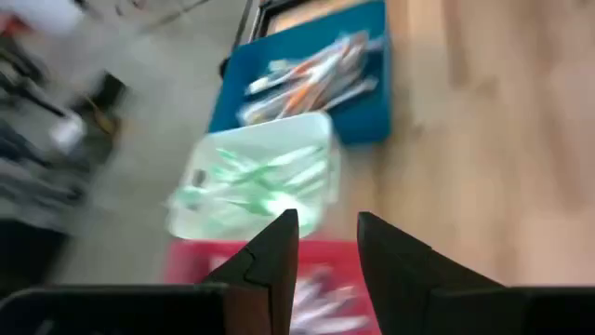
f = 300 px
Operator: Give the along-axis distance from the fingertip plane to the blue bin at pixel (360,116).
Robot: 9 inches
Operator: Must the jaws be moved left so they line up with the blue bin? Return a boolean.
Robot: false
